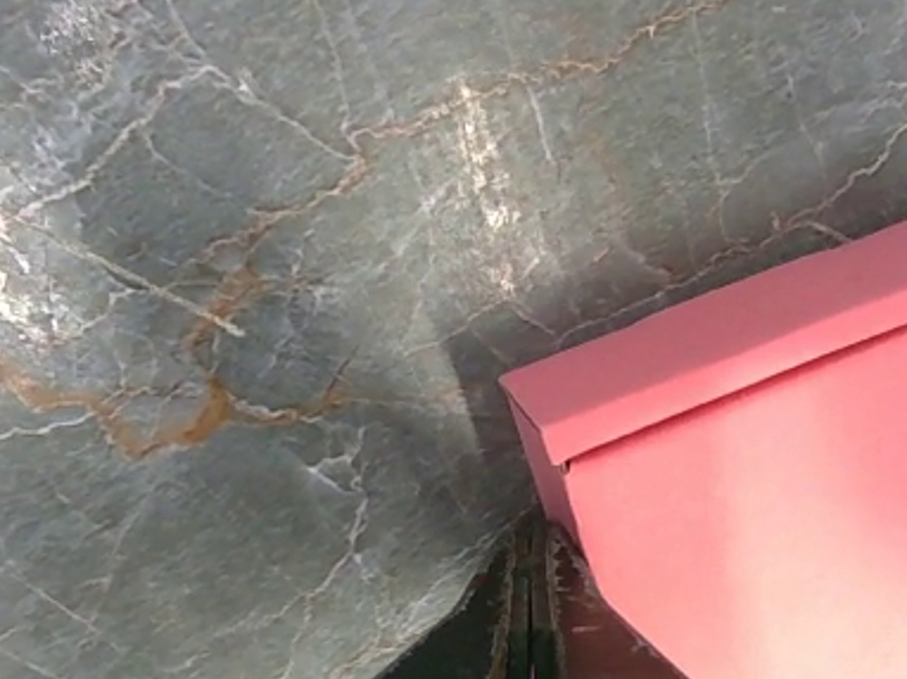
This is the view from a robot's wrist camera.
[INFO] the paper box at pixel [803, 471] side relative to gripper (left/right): right
